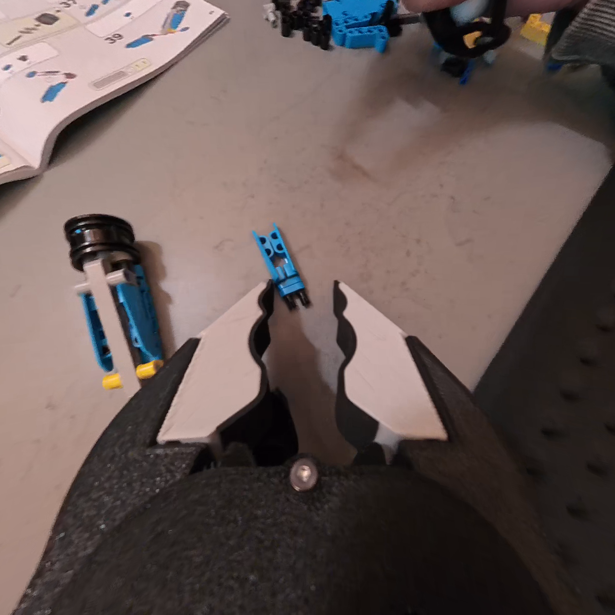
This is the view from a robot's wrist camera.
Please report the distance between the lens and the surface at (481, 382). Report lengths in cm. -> 14.2 cm
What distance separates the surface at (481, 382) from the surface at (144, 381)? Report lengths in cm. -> 17.9 cm
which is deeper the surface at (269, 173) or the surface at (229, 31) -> the surface at (229, 31)
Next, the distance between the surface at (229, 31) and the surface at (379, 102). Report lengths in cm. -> 13.3 cm
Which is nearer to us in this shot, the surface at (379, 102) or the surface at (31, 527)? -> the surface at (31, 527)
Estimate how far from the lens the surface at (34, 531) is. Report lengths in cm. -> 12.2 cm
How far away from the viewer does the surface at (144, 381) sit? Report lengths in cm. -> 13.1 cm
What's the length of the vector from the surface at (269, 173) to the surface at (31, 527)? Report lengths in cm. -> 22.8 cm
